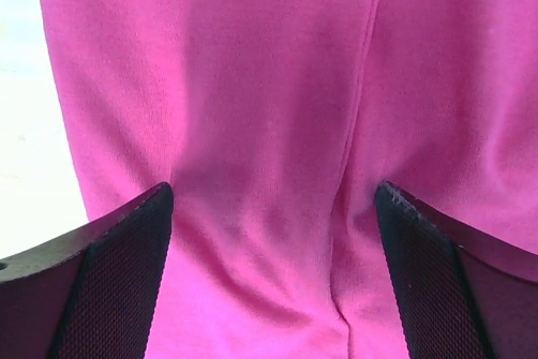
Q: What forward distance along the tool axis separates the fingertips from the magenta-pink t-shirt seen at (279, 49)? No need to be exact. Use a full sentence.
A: In the pointing direction, the distance still to close between the jaws and the magenta-pink t-shirt is 2 cm.
